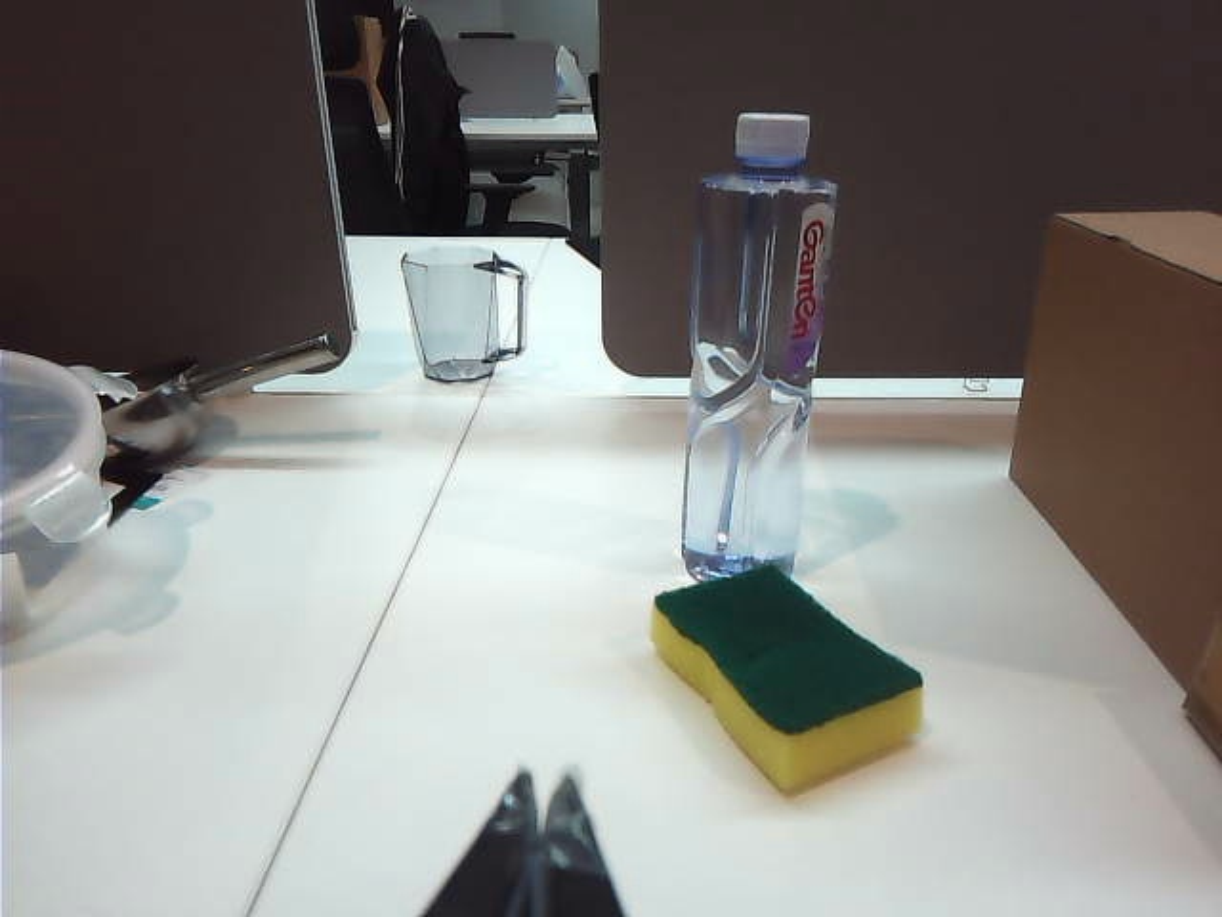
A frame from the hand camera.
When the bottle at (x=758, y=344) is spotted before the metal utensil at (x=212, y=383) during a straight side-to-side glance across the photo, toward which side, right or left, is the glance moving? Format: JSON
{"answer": "left"}
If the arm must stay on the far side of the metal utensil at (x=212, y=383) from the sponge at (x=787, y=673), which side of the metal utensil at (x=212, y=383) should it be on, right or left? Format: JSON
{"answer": "left"}
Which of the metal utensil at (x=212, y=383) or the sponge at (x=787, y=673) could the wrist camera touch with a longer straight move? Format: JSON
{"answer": "the metal utensil"}
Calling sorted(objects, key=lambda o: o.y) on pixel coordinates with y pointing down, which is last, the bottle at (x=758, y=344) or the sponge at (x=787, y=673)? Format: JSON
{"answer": "the sponge"}
